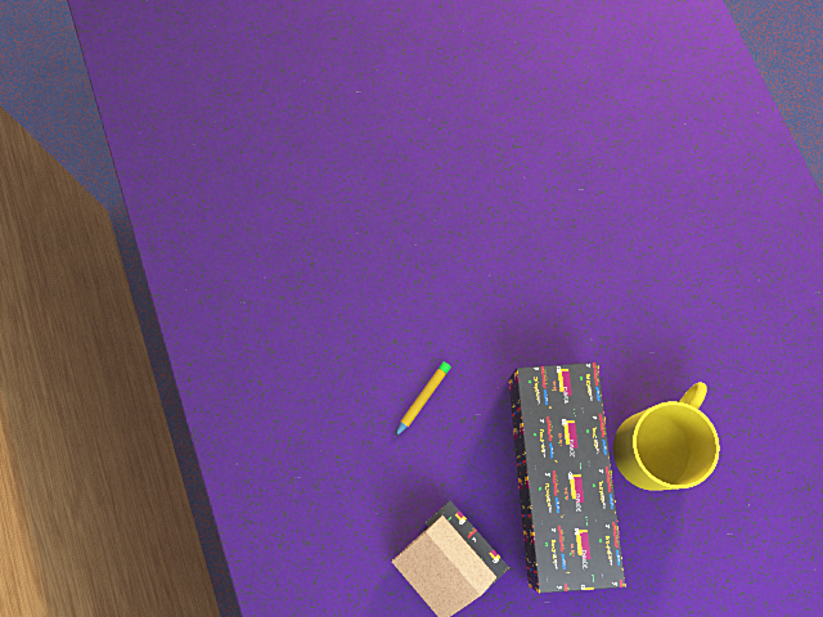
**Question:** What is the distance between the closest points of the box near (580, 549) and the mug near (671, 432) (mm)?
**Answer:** Approx. 22 mm.

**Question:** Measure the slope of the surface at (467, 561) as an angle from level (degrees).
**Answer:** Approx. 38°.

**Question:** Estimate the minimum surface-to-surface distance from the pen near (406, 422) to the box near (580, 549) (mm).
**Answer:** Approx. 65 mm.

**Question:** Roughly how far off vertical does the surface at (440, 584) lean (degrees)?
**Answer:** Approx. 38°.

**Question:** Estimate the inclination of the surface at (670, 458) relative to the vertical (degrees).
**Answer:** Approx. 90°.

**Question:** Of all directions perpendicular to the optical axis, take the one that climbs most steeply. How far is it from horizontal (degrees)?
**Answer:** Approx. 14°.

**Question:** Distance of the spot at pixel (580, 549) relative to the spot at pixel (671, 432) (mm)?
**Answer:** Approx. 182 mm.

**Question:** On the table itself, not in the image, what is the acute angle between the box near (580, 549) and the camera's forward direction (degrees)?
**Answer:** Approx. 3°.

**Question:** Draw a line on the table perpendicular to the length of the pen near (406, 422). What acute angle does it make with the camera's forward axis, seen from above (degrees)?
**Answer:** Approx. 54°.

